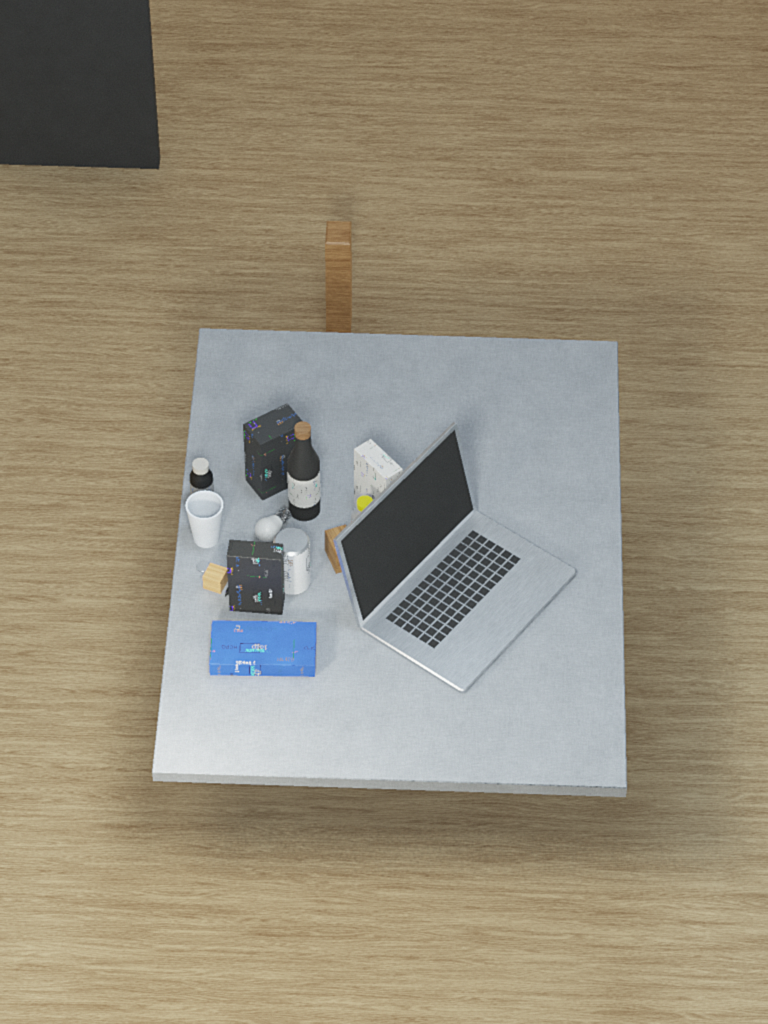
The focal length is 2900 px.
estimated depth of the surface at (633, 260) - 689 cm
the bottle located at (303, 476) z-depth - 531 cm
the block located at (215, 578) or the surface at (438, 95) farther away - the surface at (438, 95)
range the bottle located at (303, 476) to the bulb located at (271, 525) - 11 cm
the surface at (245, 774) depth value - 504 cm
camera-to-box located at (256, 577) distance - 519 cm
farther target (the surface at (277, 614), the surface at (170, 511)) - the surface at (170, 511)
